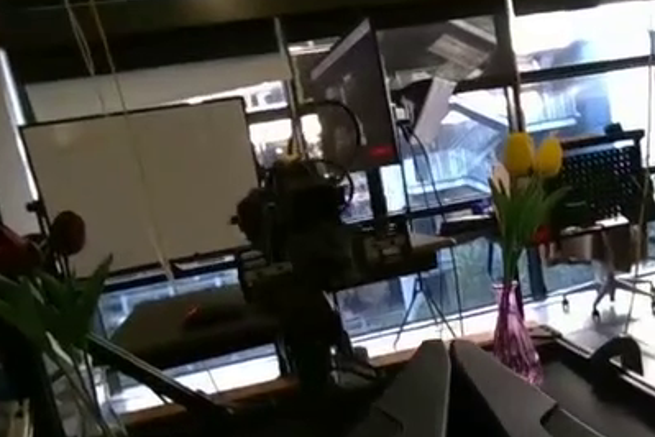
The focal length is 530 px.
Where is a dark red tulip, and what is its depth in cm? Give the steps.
Location: (69, 224)
Opposite edges: (68, 211), (68, 255)
Size in the image = 255 - 211 = 44 px
Physical size ≈ 4.4 cm
Distance = focal length × physical size / size in the image = 530 × 4.4 / 44 = 53.0 cm
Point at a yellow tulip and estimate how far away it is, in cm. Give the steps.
Location: (517, 147)
Opposite edges: (518, 133), (518, 176)
Size in the image = 176 - 133 = 43 px
Physical size ≈ 5.4 cm
Distance = focal length × physical size / size in the image = 530 × 5.4 / 43 = 66.6 cm
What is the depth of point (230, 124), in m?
3.071
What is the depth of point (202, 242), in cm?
307.0
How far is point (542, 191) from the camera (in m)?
0.667
